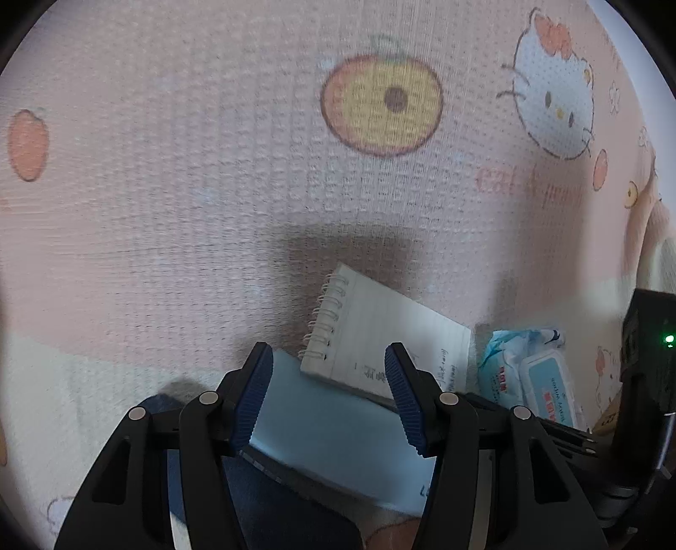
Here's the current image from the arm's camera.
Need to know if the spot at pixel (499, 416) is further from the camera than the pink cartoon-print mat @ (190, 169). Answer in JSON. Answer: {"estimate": false}
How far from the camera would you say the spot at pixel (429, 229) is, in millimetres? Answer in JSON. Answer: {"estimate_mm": 200}
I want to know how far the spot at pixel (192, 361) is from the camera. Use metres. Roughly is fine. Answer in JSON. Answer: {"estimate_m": 0.18}
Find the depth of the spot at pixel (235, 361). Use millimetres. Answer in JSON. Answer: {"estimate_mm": 191}
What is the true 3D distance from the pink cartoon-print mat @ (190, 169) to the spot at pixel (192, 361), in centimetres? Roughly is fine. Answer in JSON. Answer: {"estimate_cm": 14}
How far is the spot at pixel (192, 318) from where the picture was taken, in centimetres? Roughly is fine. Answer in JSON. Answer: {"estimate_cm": 18}
